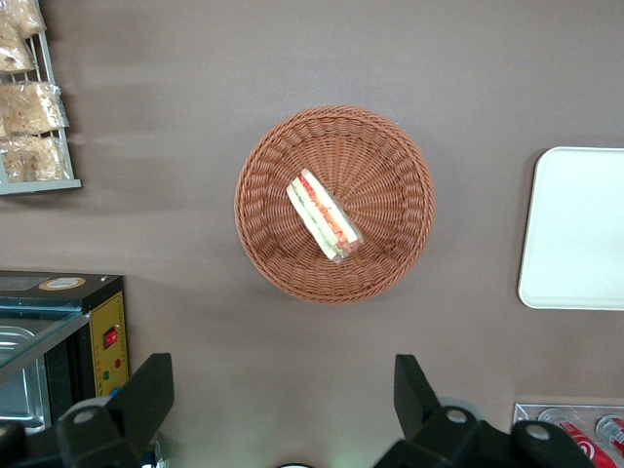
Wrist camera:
Distance of the point at 432,71 from the lens?
=> About 56.8 cm.
Has the point at 481,436 got more than 5 cm of space between it and the camera? (yes/no)
=> Yes.
What is the distance between the camera and the point at 179,114?
=> About 58.6 cm.
Any idea how far the point at 247,147 is from the point at 534,304?
=> About 54.1 cm.
What's the z-distance of the point at 247,147 from the camera?
=> About 59.4 cm.
Estimate how far from the lens the point at 109,229 is.
=> About 62.4 cm.
Along the viewing direction, how far away is the point at 198,49?
=> About 56.6 cm.
